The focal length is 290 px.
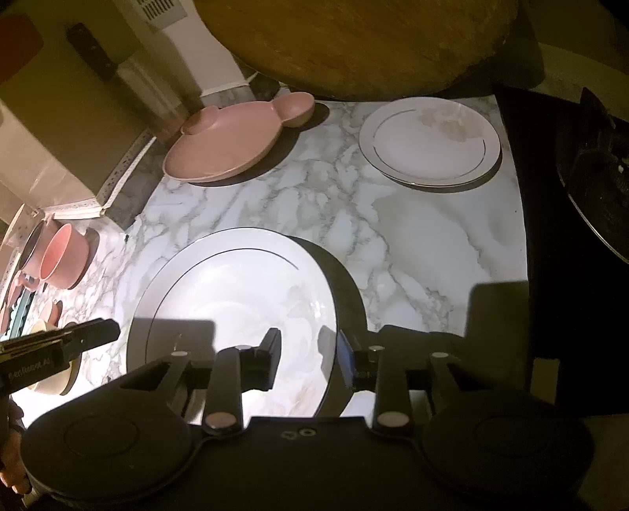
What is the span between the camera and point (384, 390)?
0.07 m

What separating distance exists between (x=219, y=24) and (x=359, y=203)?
0.979 feet

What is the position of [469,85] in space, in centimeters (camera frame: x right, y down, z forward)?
(22.7, -25.6, 30.7)

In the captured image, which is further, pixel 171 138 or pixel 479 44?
pixel 171 138

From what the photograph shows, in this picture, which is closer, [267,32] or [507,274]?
[507,274]

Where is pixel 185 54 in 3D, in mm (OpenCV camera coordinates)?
(-193, -334, 342)

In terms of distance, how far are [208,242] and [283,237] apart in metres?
0.08

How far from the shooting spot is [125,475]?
0.03m

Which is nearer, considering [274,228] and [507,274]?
[507,274]

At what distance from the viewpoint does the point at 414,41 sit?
23.9 centimetres

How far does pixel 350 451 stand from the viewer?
1.91 inches

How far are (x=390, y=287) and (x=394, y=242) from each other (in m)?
0.04

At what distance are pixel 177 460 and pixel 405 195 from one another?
10.62 inches

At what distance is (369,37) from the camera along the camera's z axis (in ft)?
0.83

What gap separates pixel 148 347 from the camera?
0.24 meters

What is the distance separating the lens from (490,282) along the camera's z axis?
19.9cm

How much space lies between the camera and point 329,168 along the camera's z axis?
307 mm

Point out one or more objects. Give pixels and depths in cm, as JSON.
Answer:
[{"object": "marble bench", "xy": [433, 244], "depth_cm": 23.0}]
